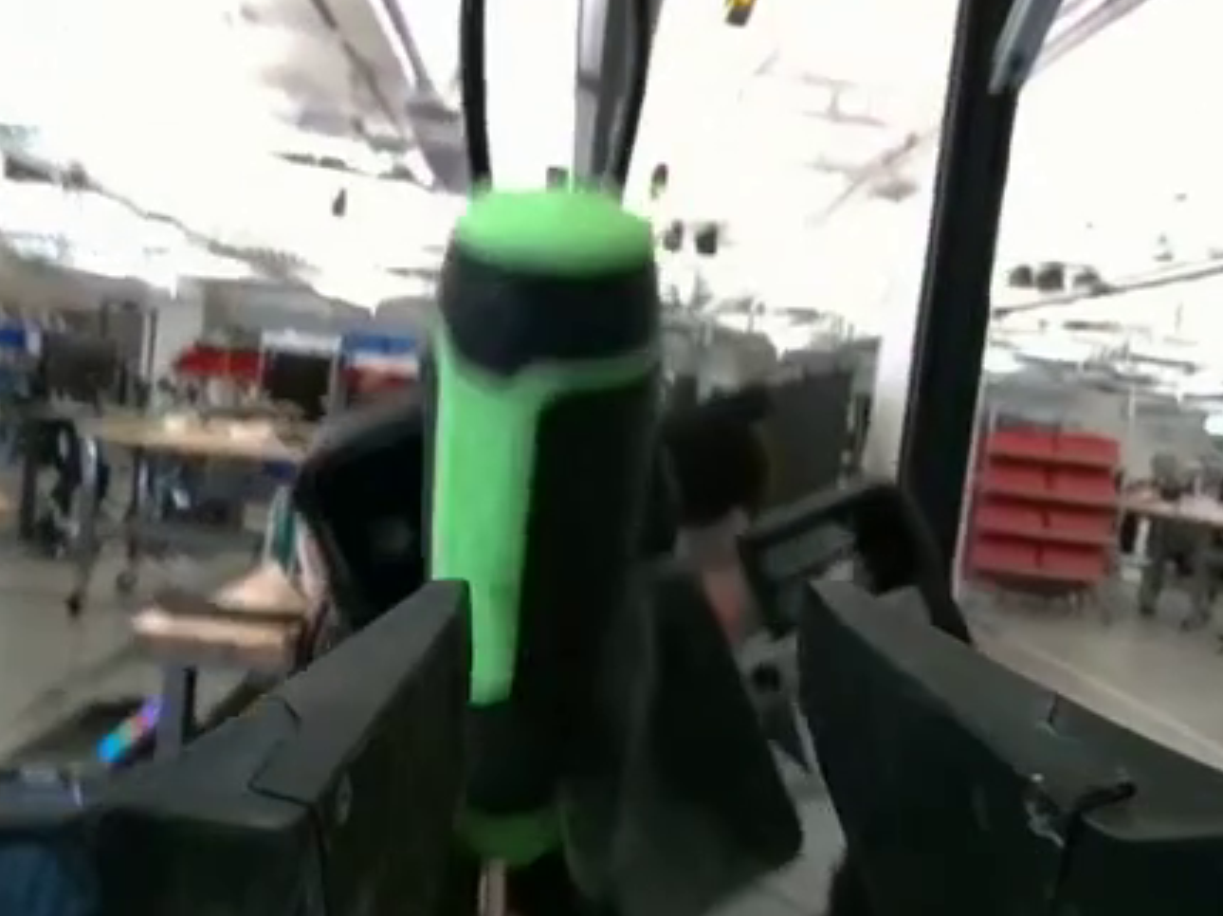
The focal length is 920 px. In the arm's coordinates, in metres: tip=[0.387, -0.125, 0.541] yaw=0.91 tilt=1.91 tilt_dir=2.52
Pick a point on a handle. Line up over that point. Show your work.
Handle: at (536, 513)
Spot straight below the gripper: (648, 623)
Gap right in the image ≈ -0.015 m
Gap up in the image ≈ 0.008 m
Image right, in the arm's axes = (cos(yaw), sin(yaw)) = (cos(0.91), sin(0.91)) = (0.614, 0.790)
Image up, in the arm's axes = (-sin(yaw), cos(yaw)) = (-0.790, 0.614)
Move = gap right · image right + gap up · image up = -0.015 · (0.614, 0.790) + 0.008 · (-0.790, 0.614) = (-0.016, -0.007) m
Goal = tip + move = (0.387, -0.125) + (-0.016, -0.007) = (0.371, -0.132) m
Length of the move = √((-0.016)² + (-0.007)²) = 0.017 m
Lined up before the move (within 0.02 m)? 0.017 < 0.02, so yes
